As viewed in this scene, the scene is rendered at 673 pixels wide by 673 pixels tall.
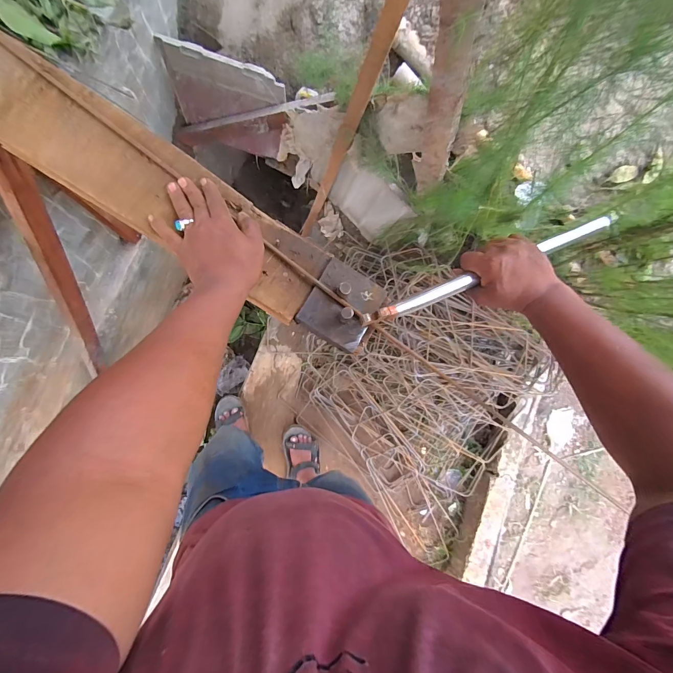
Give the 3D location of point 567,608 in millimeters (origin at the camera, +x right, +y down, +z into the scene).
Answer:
(703, 827, 1016)

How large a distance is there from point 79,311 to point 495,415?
140.7cm

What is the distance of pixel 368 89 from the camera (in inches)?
28.10

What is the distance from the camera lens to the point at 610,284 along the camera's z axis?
93.2 centimetres

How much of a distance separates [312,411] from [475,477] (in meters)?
0.662

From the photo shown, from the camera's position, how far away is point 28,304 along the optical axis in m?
0.985

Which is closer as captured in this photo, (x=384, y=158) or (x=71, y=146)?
(x=71, y=146)

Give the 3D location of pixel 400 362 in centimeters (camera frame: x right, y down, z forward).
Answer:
(21.5, 8.6, 111.8)

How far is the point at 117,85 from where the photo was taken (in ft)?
3.109

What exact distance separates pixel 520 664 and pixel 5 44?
2.551ft

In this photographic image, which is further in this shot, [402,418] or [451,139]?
[402,418]

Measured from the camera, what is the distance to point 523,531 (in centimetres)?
114.7

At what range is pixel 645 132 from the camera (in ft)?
2.966

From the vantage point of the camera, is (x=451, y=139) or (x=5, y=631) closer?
(x=5, y=631)

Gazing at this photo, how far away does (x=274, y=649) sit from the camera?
0.607 ft

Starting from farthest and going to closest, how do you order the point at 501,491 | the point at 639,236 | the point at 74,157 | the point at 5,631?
the point at 501,491
the point at 639,236
the point at 74,157
the point at 5,631

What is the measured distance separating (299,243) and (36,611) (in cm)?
40.4

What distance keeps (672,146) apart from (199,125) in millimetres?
1524

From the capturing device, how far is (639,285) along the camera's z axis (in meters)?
0.850

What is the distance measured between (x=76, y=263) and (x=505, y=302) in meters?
1.295

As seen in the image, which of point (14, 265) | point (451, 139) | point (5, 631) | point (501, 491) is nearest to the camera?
point (5, 631)

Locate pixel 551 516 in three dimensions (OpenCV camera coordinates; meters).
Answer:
(0.700, 0.586, 1.090)

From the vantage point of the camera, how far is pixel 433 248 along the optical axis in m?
1.096
